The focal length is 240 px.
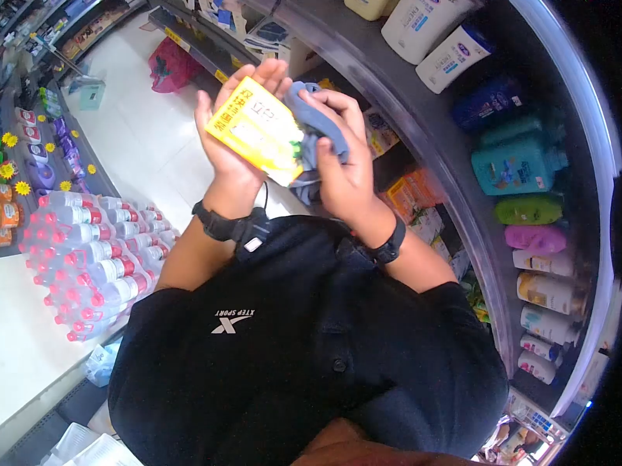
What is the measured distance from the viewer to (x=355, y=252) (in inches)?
13.68

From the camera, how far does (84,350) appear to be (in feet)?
1.488

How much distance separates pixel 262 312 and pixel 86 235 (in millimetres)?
732

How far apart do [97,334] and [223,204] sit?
2.336ft

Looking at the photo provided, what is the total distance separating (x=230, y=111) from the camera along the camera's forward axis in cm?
19.7

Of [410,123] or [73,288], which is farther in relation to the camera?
[73,288]

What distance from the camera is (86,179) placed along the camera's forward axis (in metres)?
0.977

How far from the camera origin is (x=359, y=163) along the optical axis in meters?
0.244

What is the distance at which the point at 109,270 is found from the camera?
58.4 cm

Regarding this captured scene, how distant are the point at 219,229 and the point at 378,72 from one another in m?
0.339

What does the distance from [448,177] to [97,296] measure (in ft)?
2.947

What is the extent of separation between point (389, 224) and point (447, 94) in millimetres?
295

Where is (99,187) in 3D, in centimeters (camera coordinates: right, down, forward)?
(-133.9, -29.9, 106.7)

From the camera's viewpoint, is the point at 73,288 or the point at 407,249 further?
the point at 73,288

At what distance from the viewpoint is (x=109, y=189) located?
110.8 cm

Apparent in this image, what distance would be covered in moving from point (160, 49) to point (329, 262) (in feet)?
5.926

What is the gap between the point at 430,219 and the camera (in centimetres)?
63.2

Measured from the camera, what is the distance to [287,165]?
24.3 centimetres

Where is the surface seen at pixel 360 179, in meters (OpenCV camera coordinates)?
(0.054, -0.057, 0.251)

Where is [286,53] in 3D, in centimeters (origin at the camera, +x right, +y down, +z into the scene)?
(-3.5, -42.4, 44.9)
